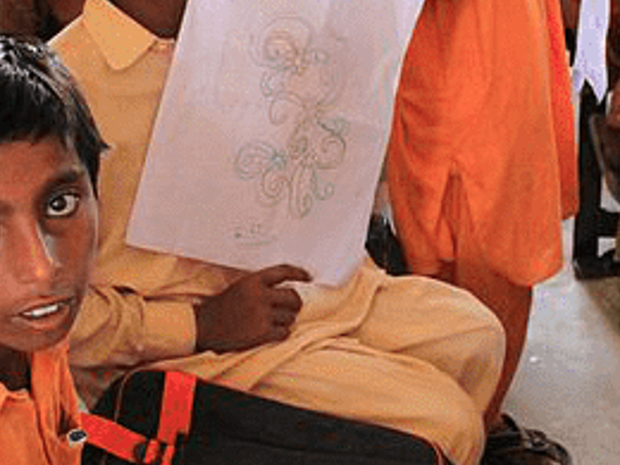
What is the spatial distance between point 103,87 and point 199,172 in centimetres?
19

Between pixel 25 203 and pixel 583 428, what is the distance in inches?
71.1

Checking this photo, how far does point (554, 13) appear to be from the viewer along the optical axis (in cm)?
268

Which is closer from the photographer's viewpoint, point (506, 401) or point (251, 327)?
point (251, 327)

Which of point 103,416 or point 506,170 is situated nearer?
point 103,416

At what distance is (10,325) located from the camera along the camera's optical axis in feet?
4.52

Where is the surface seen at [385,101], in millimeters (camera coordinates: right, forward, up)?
(112, 2230, 198)

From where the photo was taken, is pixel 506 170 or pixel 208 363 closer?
pixel 208 363

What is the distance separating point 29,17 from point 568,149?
1565 mm

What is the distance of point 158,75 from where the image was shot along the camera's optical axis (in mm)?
2128

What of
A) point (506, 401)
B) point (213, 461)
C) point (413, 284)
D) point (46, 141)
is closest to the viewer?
point (46, 141)

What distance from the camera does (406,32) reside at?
86.7 inches

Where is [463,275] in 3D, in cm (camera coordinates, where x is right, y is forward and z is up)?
(26, 260, -7)

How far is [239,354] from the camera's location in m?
2.06

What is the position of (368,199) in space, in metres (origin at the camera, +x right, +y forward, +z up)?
(0.09, 2.24, 0.05)

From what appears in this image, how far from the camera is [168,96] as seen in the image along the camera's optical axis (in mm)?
2064

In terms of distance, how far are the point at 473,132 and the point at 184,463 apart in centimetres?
88

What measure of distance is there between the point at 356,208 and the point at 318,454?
474 mm

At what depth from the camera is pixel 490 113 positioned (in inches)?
97.3

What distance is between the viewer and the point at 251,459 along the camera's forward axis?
6.14 feet

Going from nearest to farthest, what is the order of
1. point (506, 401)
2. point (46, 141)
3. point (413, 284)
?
point (46, 141)
point (413, 284)
point (506, 401)

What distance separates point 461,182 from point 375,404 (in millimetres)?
589

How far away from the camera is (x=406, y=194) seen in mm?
2587
